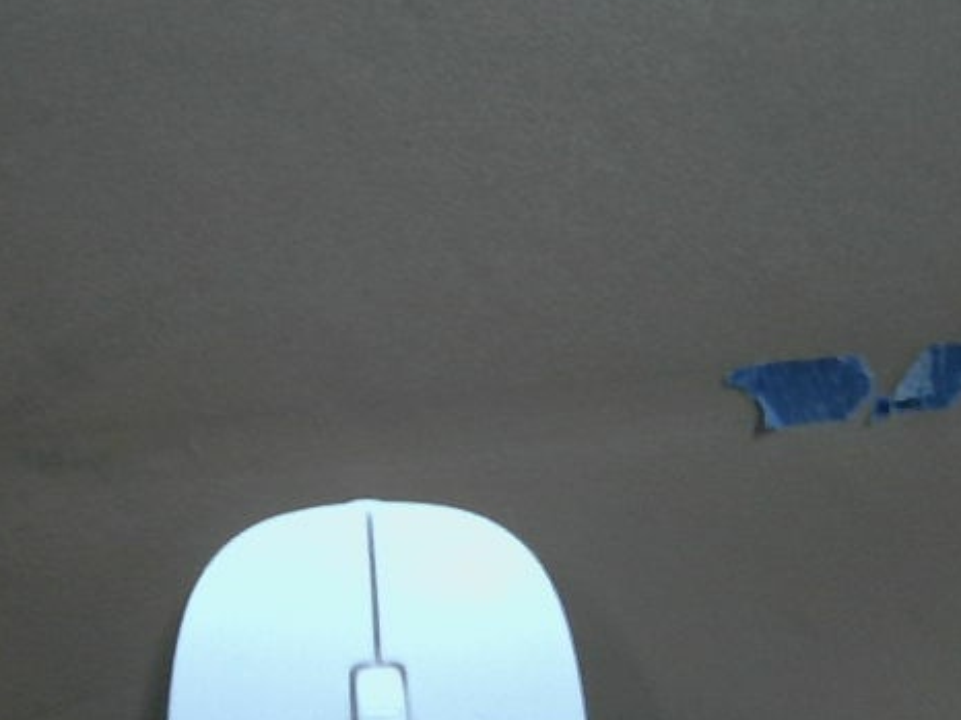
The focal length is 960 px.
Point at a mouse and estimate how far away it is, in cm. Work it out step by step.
Position in the image: (376, 702)
Edge pixels: (172, 678), (580, 678)
Span in pixels = 580 - 172 = 408 px
Physical span ≈ 5.5 cm
Depth = focal length · physical span / span in pixels = 960 · 5.5 / 408 = 12.9 cm
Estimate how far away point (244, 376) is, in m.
0.143
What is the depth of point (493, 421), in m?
0.145
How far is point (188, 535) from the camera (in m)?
0.143
